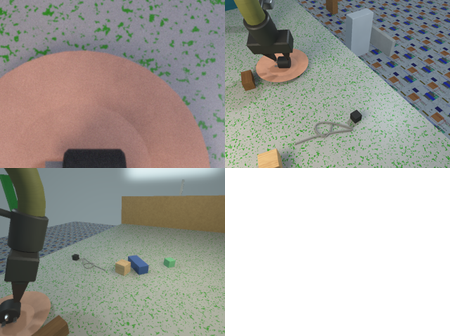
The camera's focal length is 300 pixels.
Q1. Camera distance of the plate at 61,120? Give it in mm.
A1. around 237 mm

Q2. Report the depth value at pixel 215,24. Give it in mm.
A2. around 281 mm

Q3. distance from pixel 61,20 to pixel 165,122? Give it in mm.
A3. around 129 mm

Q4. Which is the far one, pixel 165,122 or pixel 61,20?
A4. pixel 61,20

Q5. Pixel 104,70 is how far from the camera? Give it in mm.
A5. around 245 mm

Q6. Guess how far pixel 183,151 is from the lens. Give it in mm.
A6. around 229 mm

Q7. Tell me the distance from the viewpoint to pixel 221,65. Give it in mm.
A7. around 268 mm

